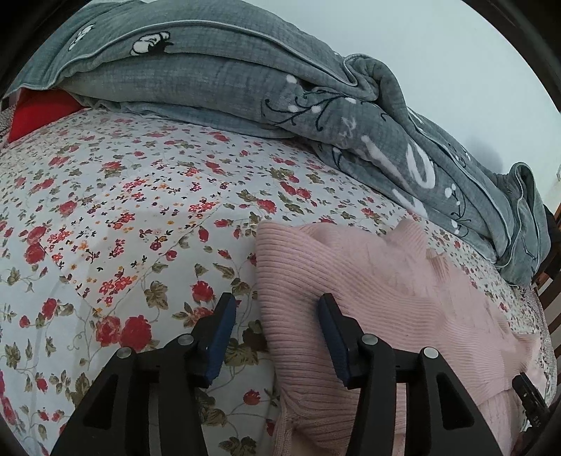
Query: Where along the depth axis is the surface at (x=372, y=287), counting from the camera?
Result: About 143 millimetres.
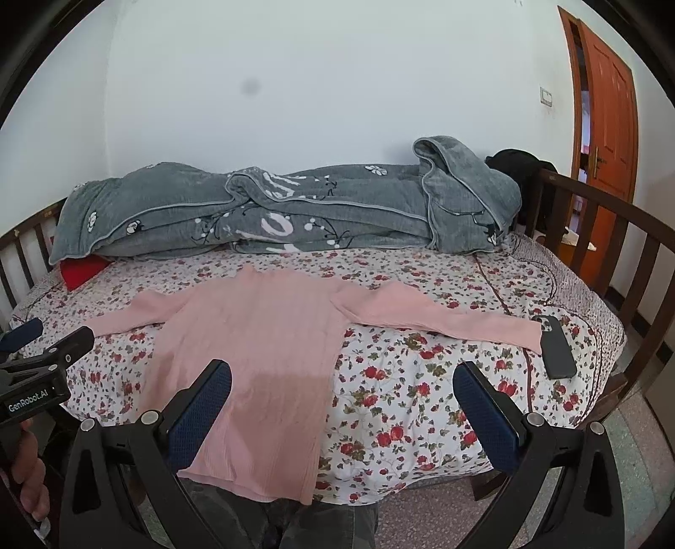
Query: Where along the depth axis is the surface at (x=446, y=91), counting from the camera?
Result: About 797 millimetres.
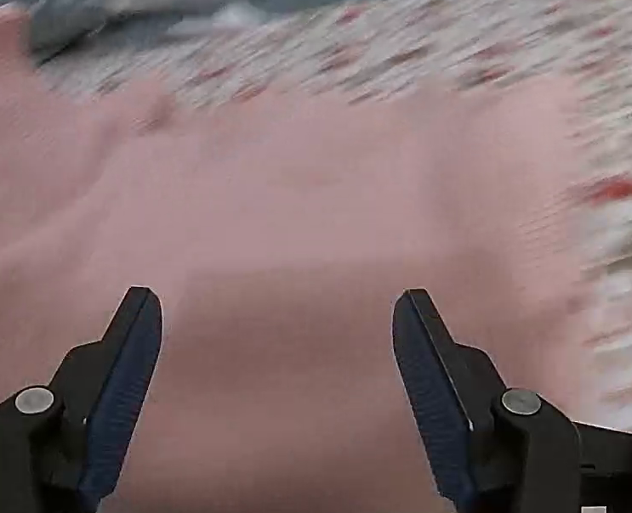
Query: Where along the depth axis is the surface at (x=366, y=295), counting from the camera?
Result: About 197 millimetres.
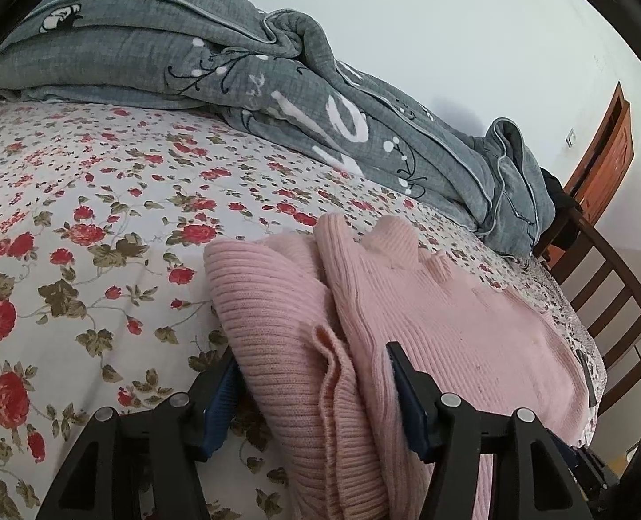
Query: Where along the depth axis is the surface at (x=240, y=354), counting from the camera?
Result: About 89 millimetres.
